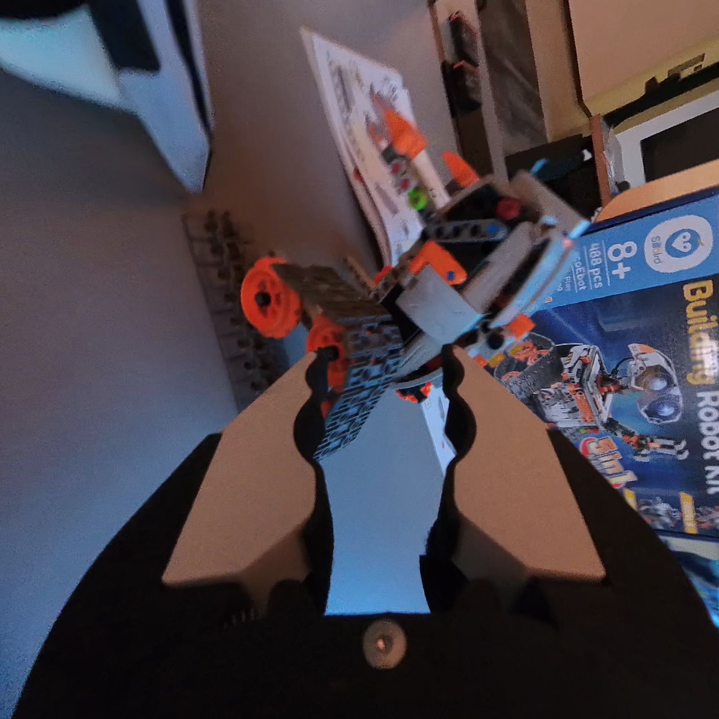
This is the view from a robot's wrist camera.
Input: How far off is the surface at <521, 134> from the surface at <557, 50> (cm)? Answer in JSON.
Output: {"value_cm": 275.2}
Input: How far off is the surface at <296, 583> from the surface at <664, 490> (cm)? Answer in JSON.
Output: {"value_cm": 43.1}
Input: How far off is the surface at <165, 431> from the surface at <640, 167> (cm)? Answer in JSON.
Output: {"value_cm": 464.2}
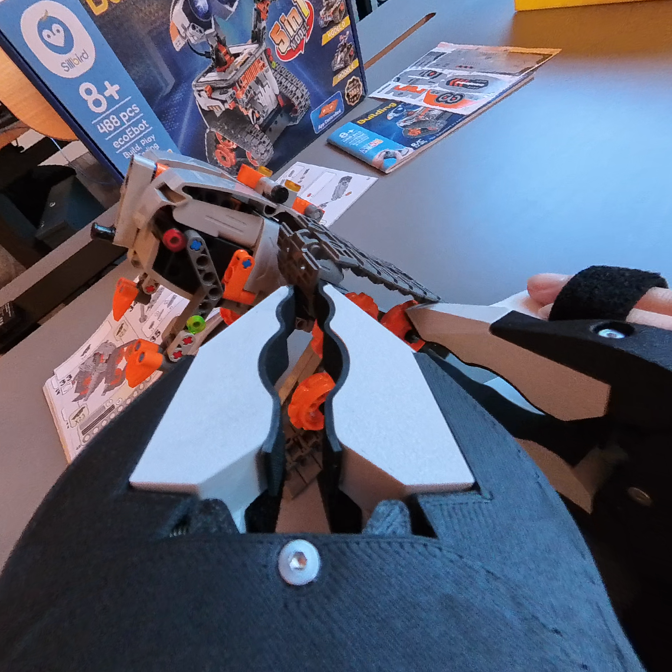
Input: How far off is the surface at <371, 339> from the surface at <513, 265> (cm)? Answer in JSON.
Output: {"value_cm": 18.8}
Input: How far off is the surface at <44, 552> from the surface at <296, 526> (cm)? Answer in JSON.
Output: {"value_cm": 15.9}
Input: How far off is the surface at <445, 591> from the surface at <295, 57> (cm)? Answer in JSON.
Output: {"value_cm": 46.0}
